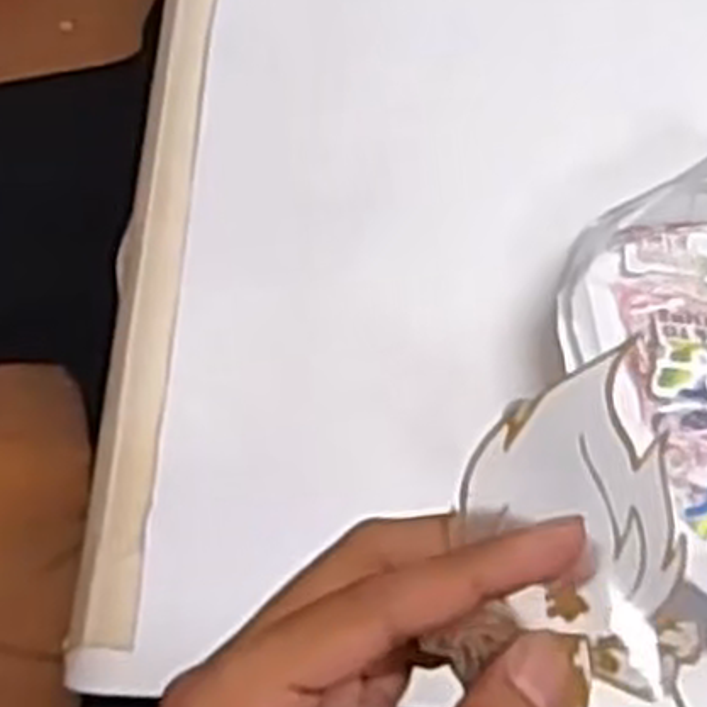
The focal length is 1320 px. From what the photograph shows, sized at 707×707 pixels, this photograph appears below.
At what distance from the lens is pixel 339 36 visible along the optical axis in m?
0.647

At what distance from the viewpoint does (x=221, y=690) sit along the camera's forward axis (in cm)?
29.9

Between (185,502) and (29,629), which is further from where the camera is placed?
(29,629)

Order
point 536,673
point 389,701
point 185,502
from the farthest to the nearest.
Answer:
point 185,502 > point 389,701 > point 536,673

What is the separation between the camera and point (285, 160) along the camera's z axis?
2.059 feet

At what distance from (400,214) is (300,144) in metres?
0.061

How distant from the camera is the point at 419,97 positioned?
24.97 inches

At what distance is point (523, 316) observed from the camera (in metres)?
0.586

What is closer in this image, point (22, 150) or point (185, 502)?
point (185, 502)

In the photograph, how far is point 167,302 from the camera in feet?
2.018

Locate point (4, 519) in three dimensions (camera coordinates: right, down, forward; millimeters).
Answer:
(-188, 89, 749)

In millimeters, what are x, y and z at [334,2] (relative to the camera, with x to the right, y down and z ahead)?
(-10, -176, 652)

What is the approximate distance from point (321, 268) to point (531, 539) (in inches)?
12.71

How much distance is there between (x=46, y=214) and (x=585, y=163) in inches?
15.20

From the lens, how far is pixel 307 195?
2.034 ft

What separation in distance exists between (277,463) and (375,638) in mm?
295

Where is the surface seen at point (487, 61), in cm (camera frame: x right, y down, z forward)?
(6.6, -14.4, 64.0)

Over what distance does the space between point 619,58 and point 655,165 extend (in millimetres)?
64

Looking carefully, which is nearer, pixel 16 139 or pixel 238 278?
pixel 238 278

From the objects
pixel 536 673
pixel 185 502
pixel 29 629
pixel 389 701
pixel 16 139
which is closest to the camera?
pixel 536 673

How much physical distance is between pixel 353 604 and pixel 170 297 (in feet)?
1.106

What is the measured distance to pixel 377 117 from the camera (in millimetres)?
631

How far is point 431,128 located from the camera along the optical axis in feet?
2.061
